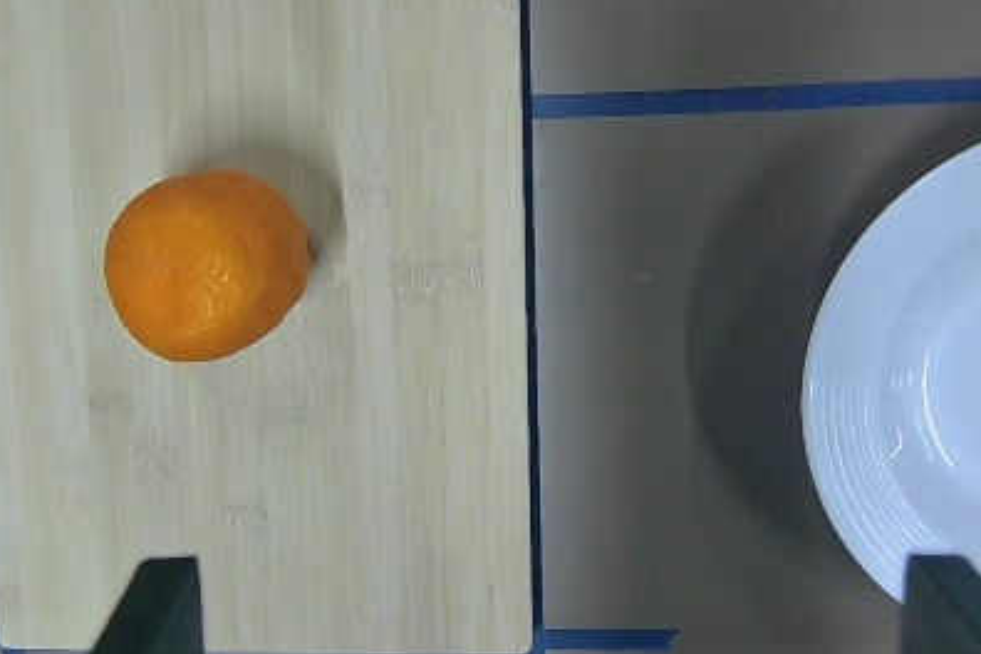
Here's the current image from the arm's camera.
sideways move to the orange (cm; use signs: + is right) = -10
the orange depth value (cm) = 42
